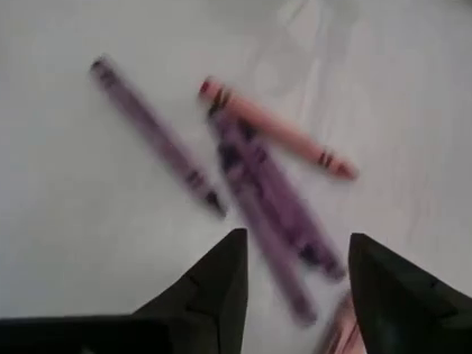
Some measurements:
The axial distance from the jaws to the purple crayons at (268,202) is 6.6cm.
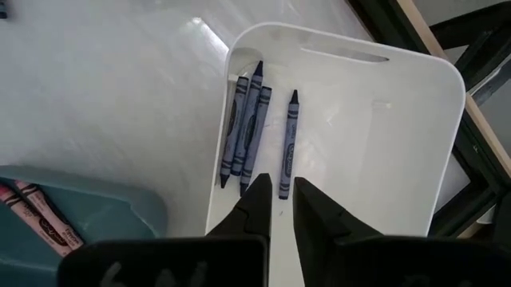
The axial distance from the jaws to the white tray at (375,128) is 11.2cm.
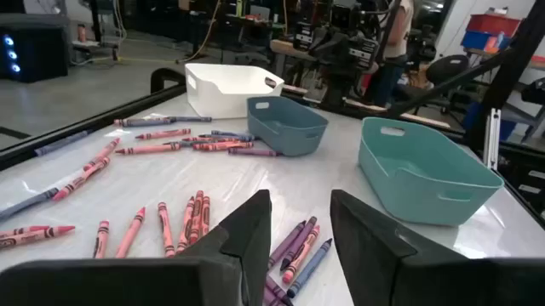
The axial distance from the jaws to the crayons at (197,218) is 16.7cm.
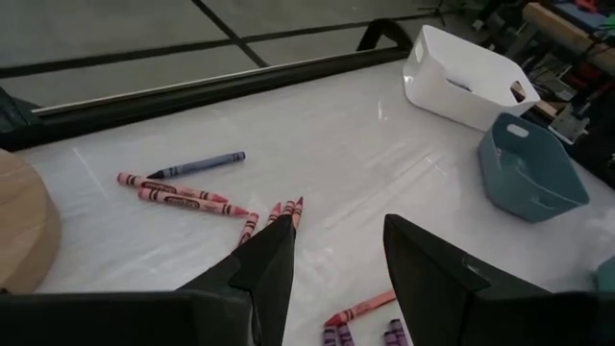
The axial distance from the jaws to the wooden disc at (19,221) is 6.7cm.
